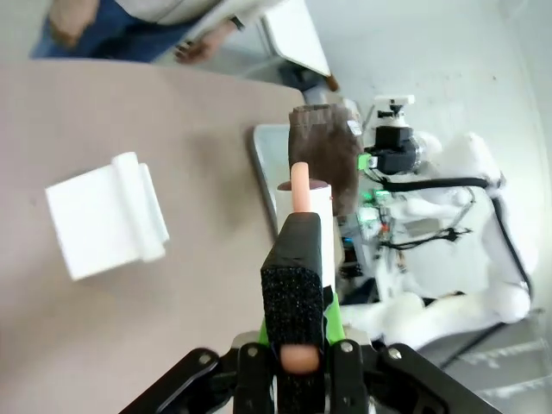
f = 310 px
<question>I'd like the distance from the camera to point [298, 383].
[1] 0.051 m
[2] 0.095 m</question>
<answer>[2]</answer>
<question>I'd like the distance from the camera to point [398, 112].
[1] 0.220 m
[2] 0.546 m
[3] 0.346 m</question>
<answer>[2]</answer>
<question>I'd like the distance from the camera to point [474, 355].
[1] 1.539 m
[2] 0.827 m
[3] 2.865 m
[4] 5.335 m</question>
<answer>[3]</answer>
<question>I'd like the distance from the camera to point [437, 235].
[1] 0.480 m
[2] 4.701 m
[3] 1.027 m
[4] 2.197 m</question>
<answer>[4]</answer>
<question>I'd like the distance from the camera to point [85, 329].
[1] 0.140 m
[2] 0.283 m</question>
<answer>[2]</answer>
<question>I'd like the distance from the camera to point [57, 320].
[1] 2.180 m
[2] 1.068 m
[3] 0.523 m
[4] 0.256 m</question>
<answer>[4]</answer>
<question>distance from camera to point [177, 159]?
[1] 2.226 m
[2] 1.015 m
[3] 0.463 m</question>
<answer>[3]</answer>
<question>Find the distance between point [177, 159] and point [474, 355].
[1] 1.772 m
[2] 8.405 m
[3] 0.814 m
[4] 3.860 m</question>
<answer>[4]</answer>
